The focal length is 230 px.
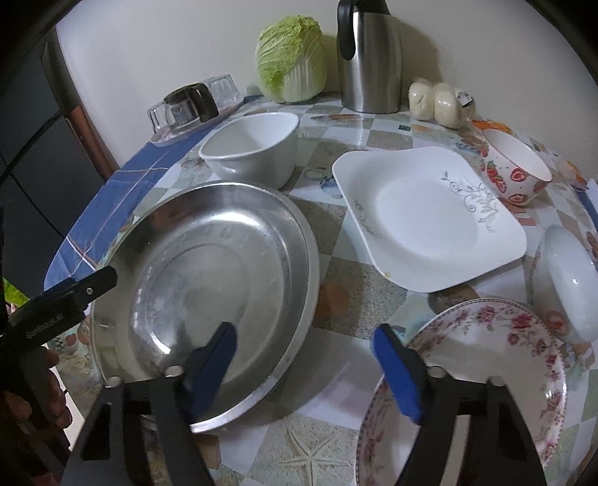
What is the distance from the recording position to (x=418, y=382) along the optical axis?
6.6 centimetres

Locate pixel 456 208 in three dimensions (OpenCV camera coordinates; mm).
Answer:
(160, -58, 194)

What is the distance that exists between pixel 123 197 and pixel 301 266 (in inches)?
15.58

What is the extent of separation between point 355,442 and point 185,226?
0.258m

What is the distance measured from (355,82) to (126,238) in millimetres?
441

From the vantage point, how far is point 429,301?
0.156m

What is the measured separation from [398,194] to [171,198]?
248mm

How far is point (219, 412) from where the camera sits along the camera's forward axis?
0.107 metres

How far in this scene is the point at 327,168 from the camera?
259 mm

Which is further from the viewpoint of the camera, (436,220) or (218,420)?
(436,220)

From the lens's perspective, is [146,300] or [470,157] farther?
[470,157]

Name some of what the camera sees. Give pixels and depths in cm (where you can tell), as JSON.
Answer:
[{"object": "square white plate", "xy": [422, 221], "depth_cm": 19.2}, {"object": "strawberry bowl", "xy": [516, 176]}, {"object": "floral plate", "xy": [486, 359], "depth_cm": 11.8}]

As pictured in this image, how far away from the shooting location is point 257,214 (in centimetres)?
21.5

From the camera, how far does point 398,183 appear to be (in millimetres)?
220

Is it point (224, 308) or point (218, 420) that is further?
point (224, 308)

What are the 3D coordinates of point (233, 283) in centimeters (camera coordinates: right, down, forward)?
(-5.9, 1.7, 19.0)

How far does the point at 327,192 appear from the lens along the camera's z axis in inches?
9.26

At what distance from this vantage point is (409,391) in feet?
0.218
